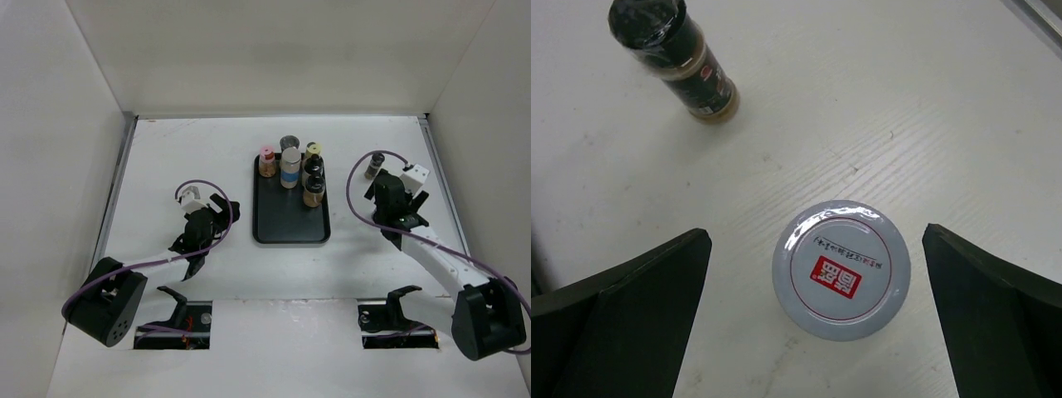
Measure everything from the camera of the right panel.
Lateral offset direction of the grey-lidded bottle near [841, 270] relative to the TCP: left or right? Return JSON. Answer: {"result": "right"}
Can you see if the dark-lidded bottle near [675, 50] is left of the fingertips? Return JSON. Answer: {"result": true}
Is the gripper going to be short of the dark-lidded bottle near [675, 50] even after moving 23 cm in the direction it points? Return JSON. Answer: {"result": false}
